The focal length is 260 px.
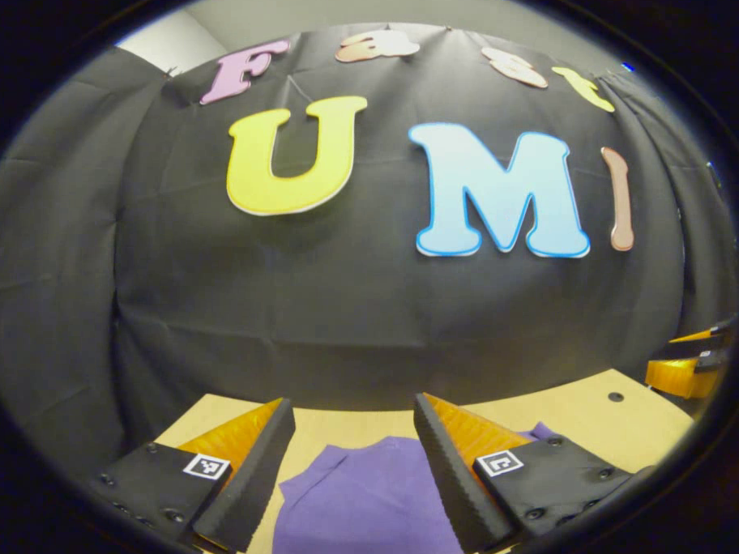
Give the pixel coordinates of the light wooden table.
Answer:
(581, 409)

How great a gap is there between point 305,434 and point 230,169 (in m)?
0.687

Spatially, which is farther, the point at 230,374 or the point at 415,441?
the point at 230,374

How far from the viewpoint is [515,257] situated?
1.504 ft

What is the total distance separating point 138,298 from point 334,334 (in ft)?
2.068

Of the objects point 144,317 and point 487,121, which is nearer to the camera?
point 487,121

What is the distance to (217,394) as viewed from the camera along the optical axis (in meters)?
0.550

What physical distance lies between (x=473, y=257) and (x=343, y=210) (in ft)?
0.866

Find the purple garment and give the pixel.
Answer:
(361, 507)

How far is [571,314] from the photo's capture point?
47.9cm

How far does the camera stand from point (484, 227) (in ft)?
1.479

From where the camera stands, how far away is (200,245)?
51.5cm

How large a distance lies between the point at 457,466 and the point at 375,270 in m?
0.423

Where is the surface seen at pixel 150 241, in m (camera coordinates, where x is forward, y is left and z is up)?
(0.534, 0.618, 0.123)

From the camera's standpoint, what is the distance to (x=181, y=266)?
52.4cm

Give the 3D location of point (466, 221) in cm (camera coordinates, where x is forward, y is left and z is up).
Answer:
(44.9, -18.1, 11.8)

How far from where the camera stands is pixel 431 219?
1.491ft

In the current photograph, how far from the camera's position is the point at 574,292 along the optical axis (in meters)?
0.470
